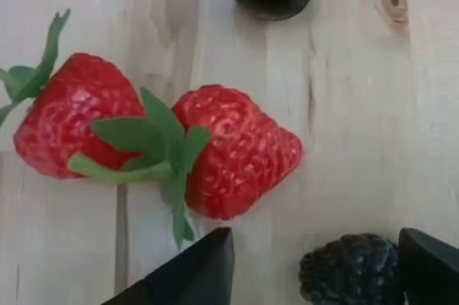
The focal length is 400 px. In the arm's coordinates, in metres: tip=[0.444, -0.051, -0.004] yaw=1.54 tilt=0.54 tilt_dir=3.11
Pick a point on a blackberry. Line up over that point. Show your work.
Blackberry: at (349, 278)
Where the gripper would land: (327, 245)
Offset right in the image ≈ 0.004 m
Offset up in the image ≈ -0.009 m
Image right, in the arm's axes = (cos(yaw), sin(yaw)) = (cos(1.54), sin(1.54)) = (0.031, 1.000)
Image up, in the arm's axes = (-sin(yaw), cos(yaw)) = (-1.000, 0.031)
Move = offset right × image right + offset up × image up = 0.004 × (0.031, 1.000) + (-0.009) × (-1.000, 0.031) = (0.009, 0.004) m
Target = tip + move = (0.444, -0.051) + (0.009, 0.004) = (0.453, -0.047) m
Length of the move = √(0.009² + 0.004²) = 0.010 m
Already lined up (within 0.02 m)? 0.010 < 0.02, so yes
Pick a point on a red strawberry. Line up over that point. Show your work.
Red strawberry: at (250, 156)
Where the gripper would land: (327, 245)
Offset right in the image ≈ -0.019 m
Offset up in the image ≈ 0.019 m
Image right, in the arm's axes = (cos(yaw), sin(yaw)) = (cos(1.54), sin(1.54)) = (0.031, 1.000)
Image up, in the arm's axes = (-sin(yaw), cos(yaw)) = (-1.000, 0.031)
Move = offset right × image right + offset up × image up = -0.019 × (0.031, 1.000) + 0.019 × (-1.000, 0.031) = (-0.020, -0.018) m
Target = tip + move = (0.444, -0.051) + (-0.020, -0.018) = (0.424, -0.069) m
Length of the move = √((-0.020)² + (-0.018)²) = 0.027 m
Already lined up (within 0.02 m)? 0.027 ≥ 0.02, so no
